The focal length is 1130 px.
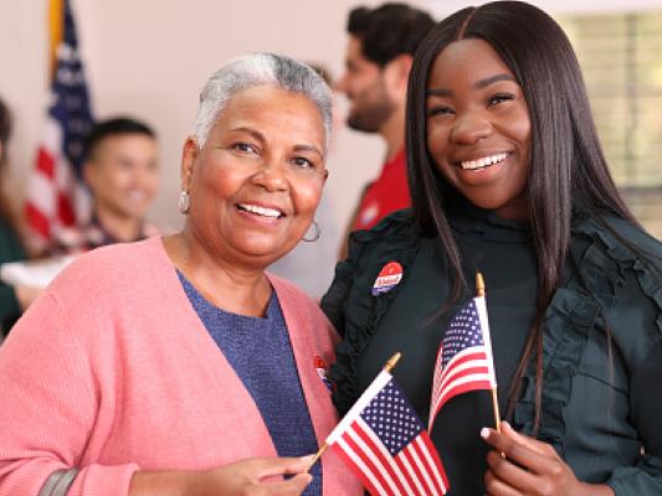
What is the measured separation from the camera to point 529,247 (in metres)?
1.77

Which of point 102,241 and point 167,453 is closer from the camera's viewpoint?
point 167,453

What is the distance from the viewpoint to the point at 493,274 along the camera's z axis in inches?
69.9

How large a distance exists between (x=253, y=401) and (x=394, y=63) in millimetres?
1903

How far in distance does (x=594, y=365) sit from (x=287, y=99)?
61cm

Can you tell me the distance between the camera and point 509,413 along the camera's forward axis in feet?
5.41

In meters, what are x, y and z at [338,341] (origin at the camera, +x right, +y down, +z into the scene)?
(0.01, 0.16, 1.95)

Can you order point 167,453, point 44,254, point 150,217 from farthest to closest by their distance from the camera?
point 150,217 > point 44,254 > point 167,453

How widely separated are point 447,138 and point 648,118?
4.49 meters

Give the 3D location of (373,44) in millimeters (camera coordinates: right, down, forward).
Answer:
(127, -616, 3403)

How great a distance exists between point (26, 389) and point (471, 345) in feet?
2.04

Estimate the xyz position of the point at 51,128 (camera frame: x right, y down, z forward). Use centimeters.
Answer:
(-114, -49, 464)

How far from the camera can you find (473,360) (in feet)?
5.25

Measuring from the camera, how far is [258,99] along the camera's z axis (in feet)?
5.67

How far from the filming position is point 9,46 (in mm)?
4593

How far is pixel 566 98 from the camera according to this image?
1705mm

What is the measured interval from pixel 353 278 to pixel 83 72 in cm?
322

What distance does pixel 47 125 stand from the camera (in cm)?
465

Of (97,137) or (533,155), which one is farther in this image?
(97,137)

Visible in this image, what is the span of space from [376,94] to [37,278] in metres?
1.15

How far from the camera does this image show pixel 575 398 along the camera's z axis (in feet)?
5.33

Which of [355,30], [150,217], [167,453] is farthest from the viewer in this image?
[150,217]

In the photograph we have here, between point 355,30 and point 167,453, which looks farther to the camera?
point 355,30
